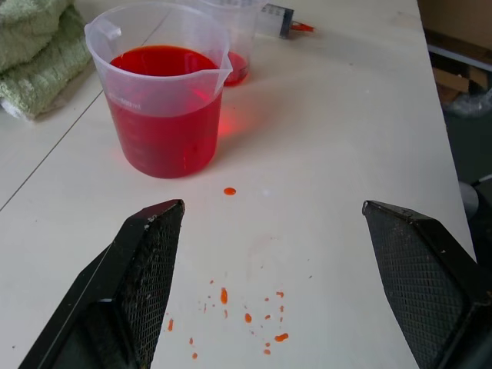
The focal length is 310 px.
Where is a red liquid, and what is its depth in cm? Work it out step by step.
Location: (240, 63)
Endpoints: (235, 84), (239, 55)
Apparent size = √((239 - 235)² + (84 - 55)²) = 29 px
Actual size ≈ 3.2 cm
Depth = focal length × actual size / apparent size = 310 × 3.2 / 29 = 34.2 cm
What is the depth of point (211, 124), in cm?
24.5
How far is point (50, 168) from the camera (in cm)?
25.8
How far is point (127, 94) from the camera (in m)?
0.194
